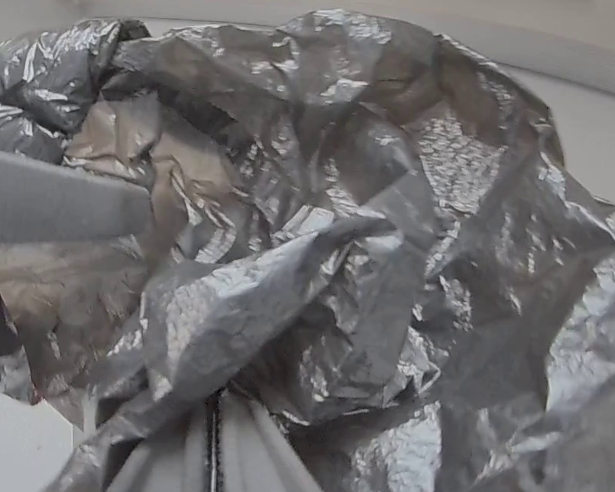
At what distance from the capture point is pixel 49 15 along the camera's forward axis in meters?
0.760

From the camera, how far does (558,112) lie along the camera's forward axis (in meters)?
0.532

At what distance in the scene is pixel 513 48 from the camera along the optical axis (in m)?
0.538

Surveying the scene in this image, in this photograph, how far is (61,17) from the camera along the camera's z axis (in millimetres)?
798

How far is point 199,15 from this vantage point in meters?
0.730

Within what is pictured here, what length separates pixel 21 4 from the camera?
67.8 centimetres

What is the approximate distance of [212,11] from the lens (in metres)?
0.703
